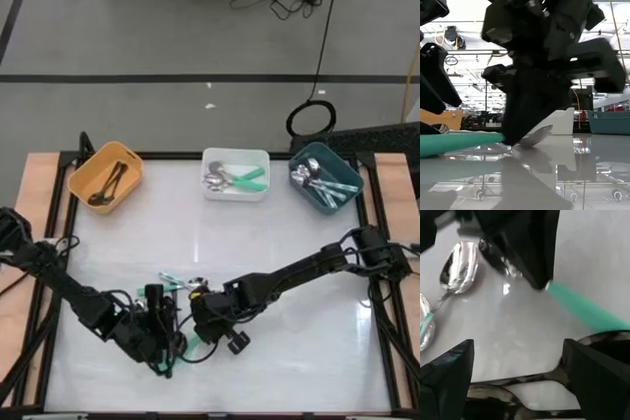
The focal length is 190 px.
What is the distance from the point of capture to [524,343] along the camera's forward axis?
0.517 feet

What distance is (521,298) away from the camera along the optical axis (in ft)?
0.573

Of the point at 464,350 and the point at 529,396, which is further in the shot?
the point at 529,396

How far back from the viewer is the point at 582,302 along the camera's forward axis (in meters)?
0.154

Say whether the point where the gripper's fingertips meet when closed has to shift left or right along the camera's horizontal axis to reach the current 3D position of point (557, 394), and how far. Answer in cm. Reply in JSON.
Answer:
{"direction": "right", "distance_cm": 2.8}

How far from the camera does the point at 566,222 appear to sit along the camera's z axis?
204 millimetres

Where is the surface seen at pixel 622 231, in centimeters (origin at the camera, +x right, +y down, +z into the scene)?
(9.0, -7.8, 19.0)

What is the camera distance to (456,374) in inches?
2.90

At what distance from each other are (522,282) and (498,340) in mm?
61

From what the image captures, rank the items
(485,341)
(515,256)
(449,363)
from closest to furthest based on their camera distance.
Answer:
1. (449,363)
2. (515,256)
3. (485,341)

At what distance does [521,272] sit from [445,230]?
0.142 meters

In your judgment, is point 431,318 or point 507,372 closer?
point 507,372

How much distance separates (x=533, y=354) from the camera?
153 mm

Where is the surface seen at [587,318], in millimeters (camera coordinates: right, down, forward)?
(48, 3, 153)

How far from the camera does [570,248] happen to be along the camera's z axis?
0.190 m

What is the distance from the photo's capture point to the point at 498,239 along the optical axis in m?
0.124

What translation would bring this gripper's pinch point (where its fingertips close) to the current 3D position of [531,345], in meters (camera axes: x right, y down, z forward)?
(0.010, 0.005, 0.047)

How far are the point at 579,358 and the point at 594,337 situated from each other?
0.167 ft

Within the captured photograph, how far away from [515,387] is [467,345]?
6.9 cm

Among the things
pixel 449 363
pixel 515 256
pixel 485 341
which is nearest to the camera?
pixel 449 363

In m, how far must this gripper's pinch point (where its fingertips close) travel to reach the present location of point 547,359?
0.048

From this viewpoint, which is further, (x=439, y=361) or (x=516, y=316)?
(x=516, y=316)

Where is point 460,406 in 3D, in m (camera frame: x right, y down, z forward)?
(-0.028, 0.040, 0.079)

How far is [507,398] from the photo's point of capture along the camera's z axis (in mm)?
135

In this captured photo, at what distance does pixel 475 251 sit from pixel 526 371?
0.131 meters

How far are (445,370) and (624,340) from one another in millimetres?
111

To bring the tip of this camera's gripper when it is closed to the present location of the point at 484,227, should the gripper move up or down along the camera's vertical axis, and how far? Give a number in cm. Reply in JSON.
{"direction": "up", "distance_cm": 7.2}
